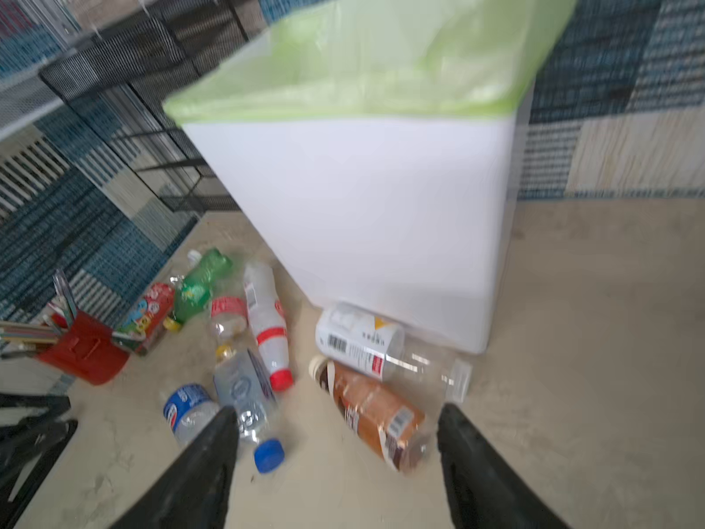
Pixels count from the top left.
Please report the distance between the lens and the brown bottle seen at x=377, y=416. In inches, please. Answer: Close to 11.9 in.
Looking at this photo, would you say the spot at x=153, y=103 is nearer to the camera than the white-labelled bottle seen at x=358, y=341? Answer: no
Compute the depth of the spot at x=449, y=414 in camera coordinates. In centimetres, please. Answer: 9.2 cm, roughly.
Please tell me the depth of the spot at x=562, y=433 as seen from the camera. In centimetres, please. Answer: Depth: 30.7 cm.
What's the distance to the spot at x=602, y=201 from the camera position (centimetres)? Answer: It's roughly 46.0 cm from the lens.
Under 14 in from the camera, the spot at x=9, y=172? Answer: no
